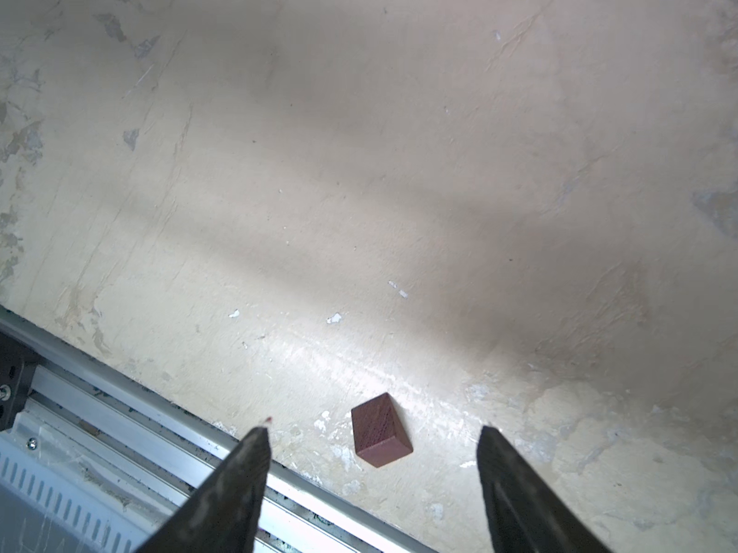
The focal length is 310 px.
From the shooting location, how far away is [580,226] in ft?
0.619

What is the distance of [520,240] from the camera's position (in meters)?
0.196

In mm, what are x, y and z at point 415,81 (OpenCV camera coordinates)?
(32, -125, 211)

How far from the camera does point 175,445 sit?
25.7 centimetres

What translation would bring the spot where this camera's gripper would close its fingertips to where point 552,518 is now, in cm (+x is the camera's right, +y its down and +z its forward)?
(3.6, -0.4, -3.3)

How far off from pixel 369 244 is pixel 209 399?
169 millimetres

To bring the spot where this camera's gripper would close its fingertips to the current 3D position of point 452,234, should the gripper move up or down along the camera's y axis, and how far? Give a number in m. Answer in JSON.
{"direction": "up", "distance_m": 0.075}

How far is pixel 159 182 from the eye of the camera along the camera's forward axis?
0.257 meters

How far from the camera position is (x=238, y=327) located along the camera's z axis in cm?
24.1

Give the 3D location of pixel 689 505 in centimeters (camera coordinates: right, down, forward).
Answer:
(18.3, 12.2, 17.6)

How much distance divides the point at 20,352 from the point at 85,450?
0.101m

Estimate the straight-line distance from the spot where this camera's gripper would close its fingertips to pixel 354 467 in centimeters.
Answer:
14.7

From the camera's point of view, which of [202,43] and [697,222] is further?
[202,43]

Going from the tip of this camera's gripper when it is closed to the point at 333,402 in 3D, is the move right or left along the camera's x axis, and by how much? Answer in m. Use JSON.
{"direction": "left", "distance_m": 0.025}

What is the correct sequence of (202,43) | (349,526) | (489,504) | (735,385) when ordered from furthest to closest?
1. (202,43)
2. (349,526)
3. (735,385)
4. (489,504)

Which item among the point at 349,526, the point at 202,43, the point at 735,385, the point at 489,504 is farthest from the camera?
the point at 202,43

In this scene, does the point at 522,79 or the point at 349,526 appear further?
the point at 349,526

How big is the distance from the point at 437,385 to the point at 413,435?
3.7 cm

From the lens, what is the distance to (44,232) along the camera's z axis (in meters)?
0.285

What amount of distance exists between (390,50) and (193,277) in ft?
0.711

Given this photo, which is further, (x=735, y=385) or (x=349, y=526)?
(x=349, y=526)

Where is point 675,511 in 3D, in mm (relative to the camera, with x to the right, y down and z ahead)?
(176, 126, 178)

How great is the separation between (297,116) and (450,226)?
5.33 inches

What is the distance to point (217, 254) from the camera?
0.804 feet

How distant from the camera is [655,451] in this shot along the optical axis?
0.180m

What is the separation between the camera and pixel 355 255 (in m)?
0.220

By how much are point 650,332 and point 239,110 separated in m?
0.311
